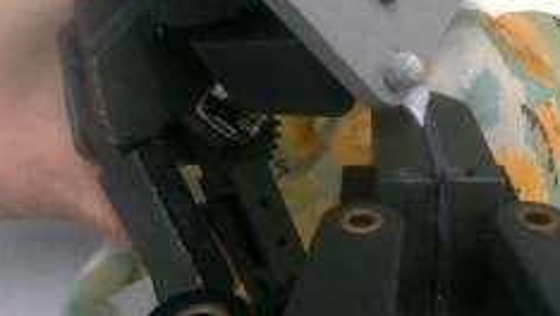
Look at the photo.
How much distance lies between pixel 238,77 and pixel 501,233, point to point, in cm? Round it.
6cm.
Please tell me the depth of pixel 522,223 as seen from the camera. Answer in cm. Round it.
7cm.
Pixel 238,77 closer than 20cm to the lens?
Yep.
